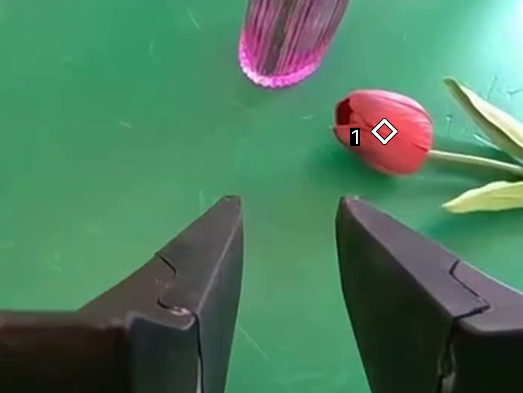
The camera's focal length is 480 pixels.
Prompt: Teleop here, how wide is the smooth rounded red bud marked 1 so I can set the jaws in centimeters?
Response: I'd estimate 4.6 cm.

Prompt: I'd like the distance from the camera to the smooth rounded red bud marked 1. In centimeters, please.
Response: 21.9 cm from the camera.

